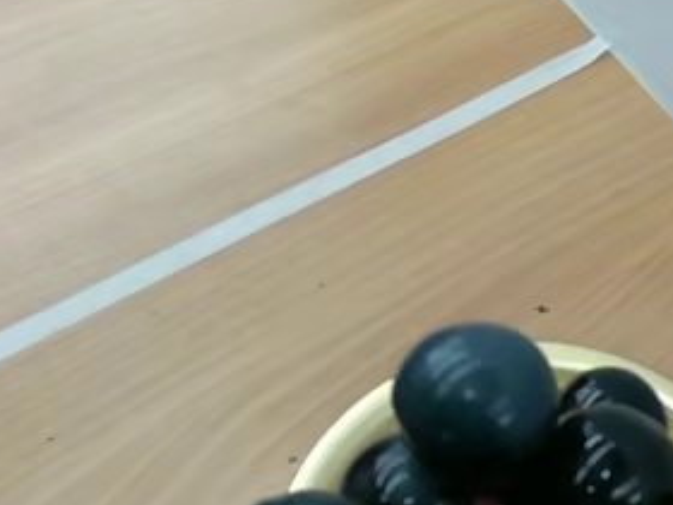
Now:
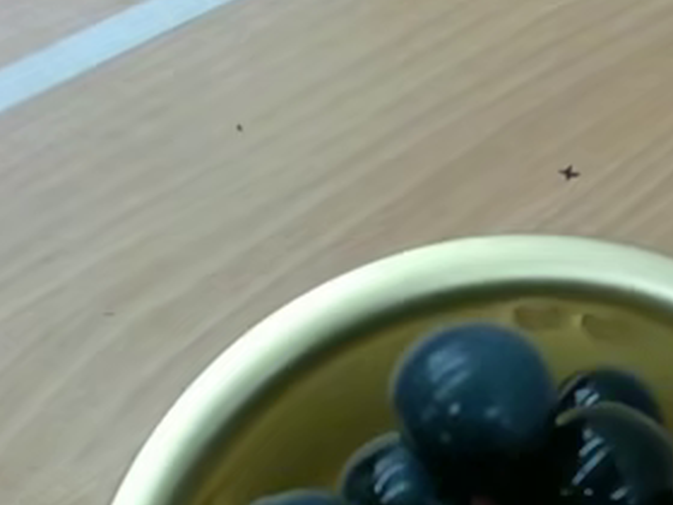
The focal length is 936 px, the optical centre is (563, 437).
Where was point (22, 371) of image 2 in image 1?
[182, 445]
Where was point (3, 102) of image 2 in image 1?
[164, 272]
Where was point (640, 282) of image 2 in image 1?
[590, 367]
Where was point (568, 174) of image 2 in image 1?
[541, 310]
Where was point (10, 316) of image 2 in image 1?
[173, 409]
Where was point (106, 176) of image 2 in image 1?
[234, 318]
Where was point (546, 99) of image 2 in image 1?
[526, 262]
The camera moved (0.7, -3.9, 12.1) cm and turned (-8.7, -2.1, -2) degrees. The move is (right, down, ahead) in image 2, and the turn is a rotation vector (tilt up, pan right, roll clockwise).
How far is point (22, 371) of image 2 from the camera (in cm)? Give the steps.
Same point in image 1: (182, 445)
Lens distortion: small
With the camera's turn undone = (182, 445) rotated by (8.7, 2.1, 2) degrees = (220, 290)
Shift in x = 220 − 22 = 198 px
Pixels from centre = 220 − 563 = -343 px
Depth = (focal length × move right − pixels from centre × move ahead) / shift = (936 × 0.7 − (-343) × 12.1) / 198 = (655.2 − (-4150.3)) / 198 = 4805.5 / 198 = 24.3 cm
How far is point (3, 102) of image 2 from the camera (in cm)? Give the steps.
Same point in image 1: (164, 272)
Lens distortion: too large to triangulate
Depth ≈ 25.6 cm
